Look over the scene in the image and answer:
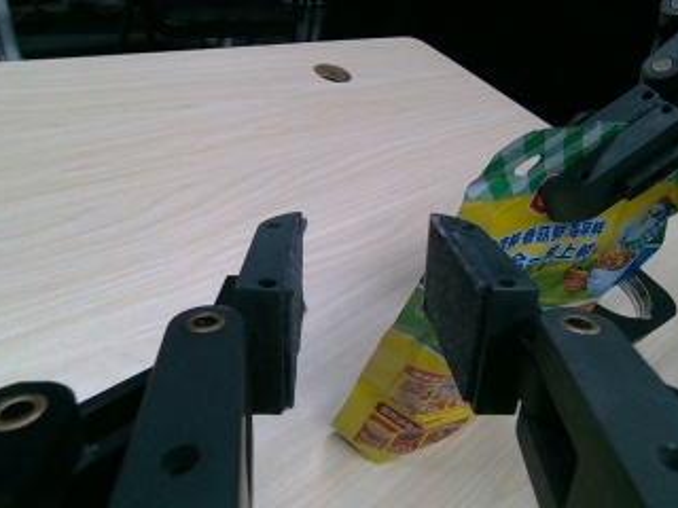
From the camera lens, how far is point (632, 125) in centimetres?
13.0

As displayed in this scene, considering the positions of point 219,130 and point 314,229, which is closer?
point 314,229

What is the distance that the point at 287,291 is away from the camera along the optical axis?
0.08 meters

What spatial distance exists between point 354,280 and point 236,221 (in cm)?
10.4

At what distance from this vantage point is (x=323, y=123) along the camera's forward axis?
496 mm

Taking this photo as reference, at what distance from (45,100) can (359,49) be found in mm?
425

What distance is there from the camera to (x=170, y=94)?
1.509 ft

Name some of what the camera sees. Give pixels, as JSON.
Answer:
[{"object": "snack pouch", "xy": [522, 263]}]

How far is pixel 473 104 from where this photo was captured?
0.63 metres

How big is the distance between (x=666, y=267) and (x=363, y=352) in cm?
36.1

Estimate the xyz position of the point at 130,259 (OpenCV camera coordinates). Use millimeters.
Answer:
(-141, 3, 308)

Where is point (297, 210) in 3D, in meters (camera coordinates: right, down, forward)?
(-0.035, -0.037, 0.387)

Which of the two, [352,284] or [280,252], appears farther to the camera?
[352,284]

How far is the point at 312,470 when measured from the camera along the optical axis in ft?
0.80

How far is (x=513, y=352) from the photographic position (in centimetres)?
8.0

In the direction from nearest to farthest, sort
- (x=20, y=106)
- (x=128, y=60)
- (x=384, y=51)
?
1. (x=20, y=106)
2. (x=128, y=60)
3. (x=384, y=51)

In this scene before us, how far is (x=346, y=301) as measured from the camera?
0.33 m

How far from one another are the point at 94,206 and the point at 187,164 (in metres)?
0.09
